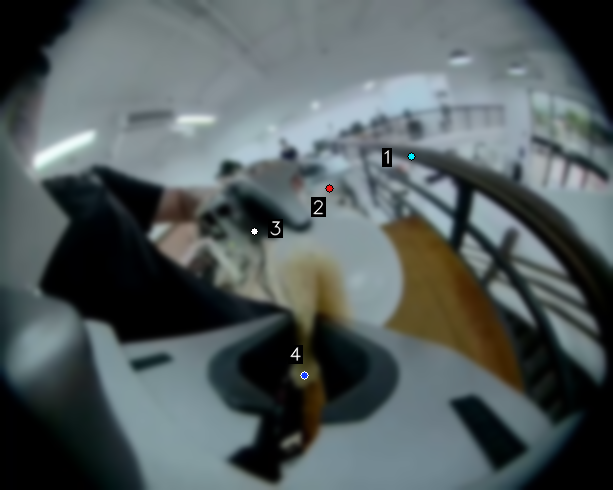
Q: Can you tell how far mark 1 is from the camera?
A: About 55.3 centimeters.
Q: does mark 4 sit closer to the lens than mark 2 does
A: Yes.
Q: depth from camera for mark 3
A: About 21.6 centimeters.
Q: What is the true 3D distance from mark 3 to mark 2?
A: About 168.0 centimeters.
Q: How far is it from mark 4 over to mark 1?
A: About 88.5 centimeters.
